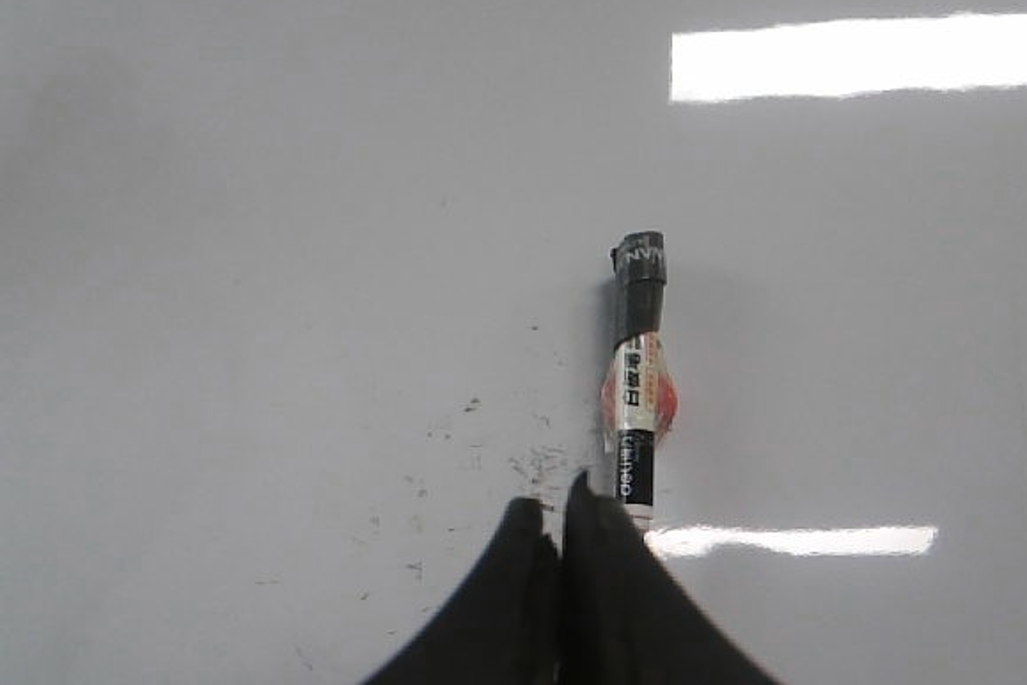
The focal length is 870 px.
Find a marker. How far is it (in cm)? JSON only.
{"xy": [641, 401], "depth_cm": 32.9}
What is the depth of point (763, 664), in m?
0.33
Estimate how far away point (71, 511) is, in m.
0.35
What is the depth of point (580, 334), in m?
0.36
